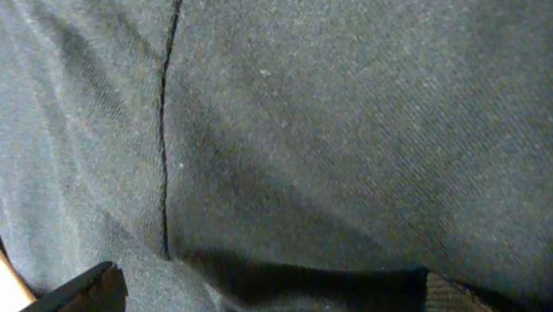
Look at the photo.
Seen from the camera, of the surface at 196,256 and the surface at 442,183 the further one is the surface at 196,256.
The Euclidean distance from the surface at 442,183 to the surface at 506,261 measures 1.8 centimetres.
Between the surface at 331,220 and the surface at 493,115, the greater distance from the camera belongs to the surface at 331,220.
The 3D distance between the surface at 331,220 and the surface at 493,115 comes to 4.3 centimetres.
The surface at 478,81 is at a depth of 7.1 centimetres.
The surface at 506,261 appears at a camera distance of 7.4 centimetres.
